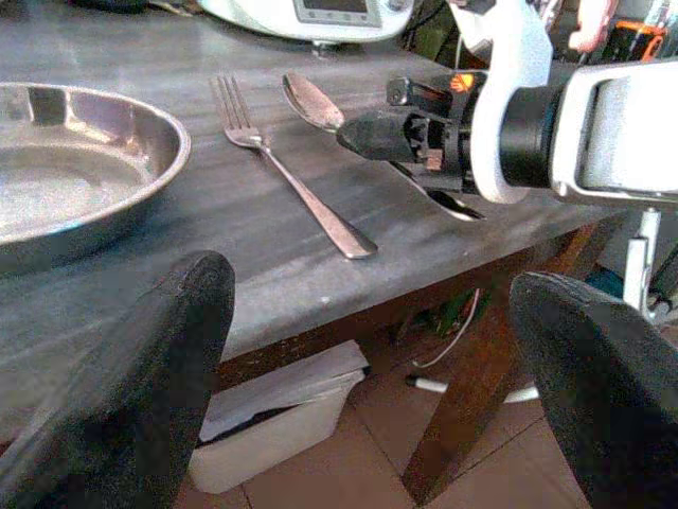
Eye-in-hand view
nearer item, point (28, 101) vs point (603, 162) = point (603, 162)
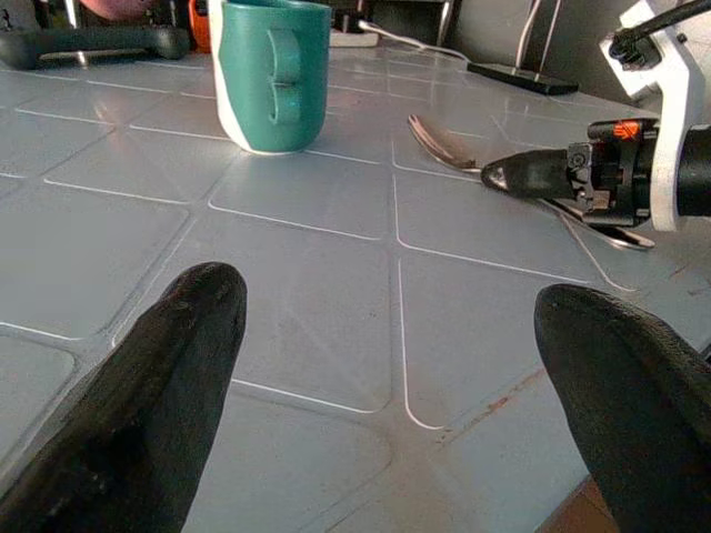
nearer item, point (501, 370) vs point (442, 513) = point (442, 513)
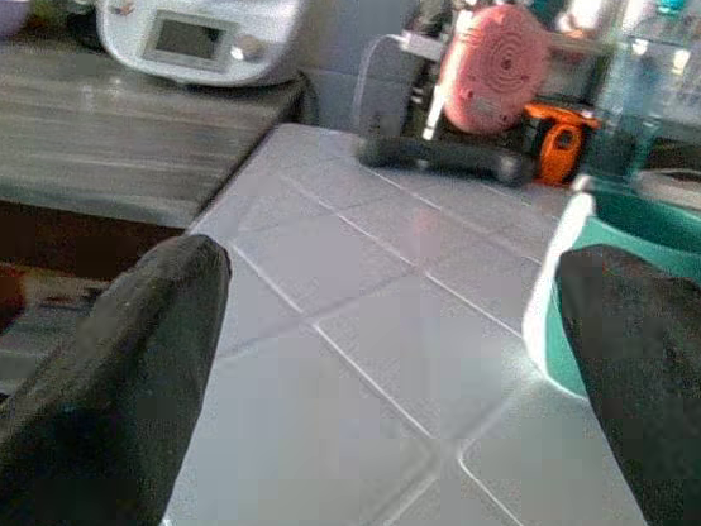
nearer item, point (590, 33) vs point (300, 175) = point (300, 175)
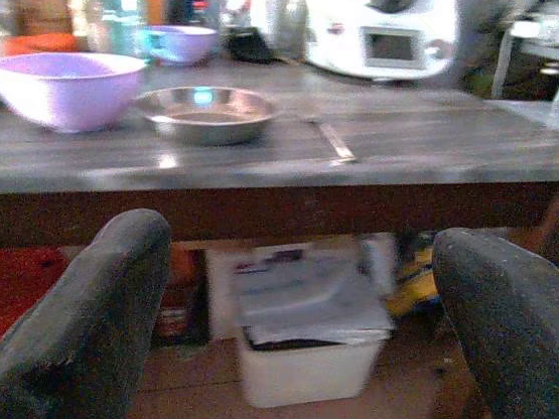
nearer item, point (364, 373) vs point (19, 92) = point (19, 92)
